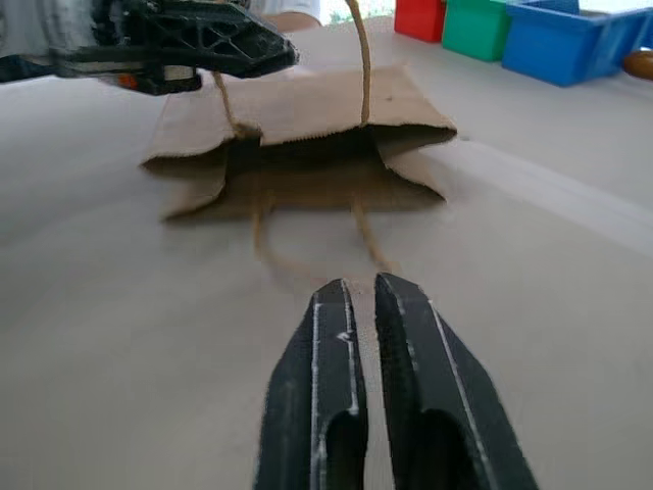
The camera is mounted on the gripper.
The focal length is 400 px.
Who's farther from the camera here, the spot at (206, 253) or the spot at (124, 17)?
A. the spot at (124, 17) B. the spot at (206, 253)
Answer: B
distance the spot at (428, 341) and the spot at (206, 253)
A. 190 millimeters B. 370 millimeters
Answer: A
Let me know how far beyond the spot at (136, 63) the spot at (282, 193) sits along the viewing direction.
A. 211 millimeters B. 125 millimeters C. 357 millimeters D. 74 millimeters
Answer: D
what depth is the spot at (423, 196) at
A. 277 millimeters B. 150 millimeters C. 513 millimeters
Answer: A
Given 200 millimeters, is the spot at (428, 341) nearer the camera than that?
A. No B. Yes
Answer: B
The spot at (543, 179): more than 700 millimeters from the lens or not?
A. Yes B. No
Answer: B
